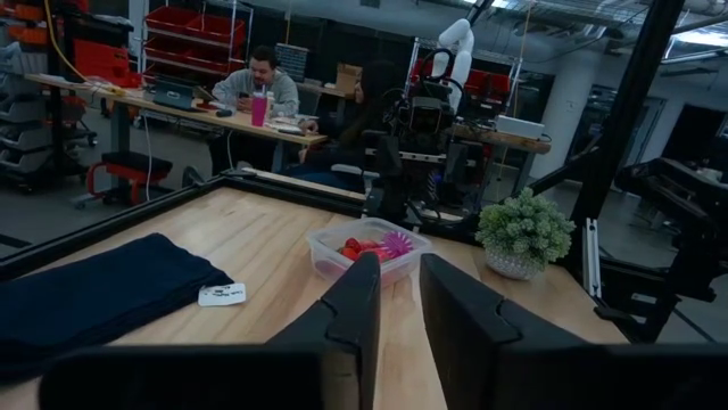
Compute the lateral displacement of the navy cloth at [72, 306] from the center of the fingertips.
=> 28.5 cm to the left
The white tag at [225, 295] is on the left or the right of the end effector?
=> Left
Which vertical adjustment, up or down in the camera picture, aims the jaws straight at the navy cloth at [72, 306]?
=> Down
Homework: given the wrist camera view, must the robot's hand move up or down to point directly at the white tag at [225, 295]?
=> Down
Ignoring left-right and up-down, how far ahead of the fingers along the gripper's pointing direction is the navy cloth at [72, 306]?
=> Approx. 19.1 cm
